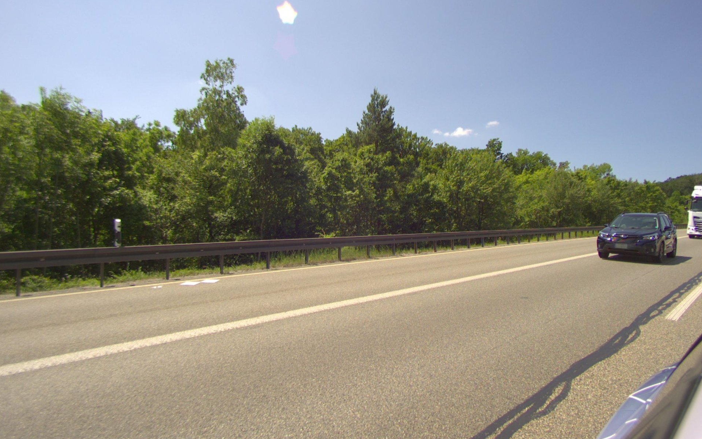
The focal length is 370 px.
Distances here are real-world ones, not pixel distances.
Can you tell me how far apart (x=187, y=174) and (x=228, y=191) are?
9.24 ft

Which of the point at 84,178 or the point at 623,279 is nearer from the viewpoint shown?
the point at 623,279

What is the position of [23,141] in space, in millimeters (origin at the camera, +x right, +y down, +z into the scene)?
(-10937, -2502, 12074)

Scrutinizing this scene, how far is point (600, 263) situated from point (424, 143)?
45.2 metres

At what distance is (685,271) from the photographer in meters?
10.4

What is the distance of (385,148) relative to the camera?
26609 millimetres

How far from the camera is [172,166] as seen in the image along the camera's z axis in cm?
1691

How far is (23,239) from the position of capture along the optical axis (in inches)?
505

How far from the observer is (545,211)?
45301 millimetres

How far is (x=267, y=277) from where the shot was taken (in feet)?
28.2

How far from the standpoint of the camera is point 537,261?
12074 millimetres

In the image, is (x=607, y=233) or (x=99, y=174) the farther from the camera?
(x=99, y=174)

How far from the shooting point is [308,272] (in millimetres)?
9210

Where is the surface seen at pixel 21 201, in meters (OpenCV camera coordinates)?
(-11.13, -0.59, 12.25)

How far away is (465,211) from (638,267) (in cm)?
1677

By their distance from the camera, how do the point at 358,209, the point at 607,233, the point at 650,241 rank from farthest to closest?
the point at 358,209, the point at 607,233, the point at 650,241

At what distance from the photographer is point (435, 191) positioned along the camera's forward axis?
27338 millimetres

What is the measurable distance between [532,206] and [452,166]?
16357 mm

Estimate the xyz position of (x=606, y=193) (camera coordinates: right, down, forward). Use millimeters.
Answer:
(35536, -3515, 51213)

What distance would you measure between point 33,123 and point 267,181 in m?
9.99

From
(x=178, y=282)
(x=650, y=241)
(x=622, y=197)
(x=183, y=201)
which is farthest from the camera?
(x=622, y=197)

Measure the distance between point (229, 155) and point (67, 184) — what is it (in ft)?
24.3
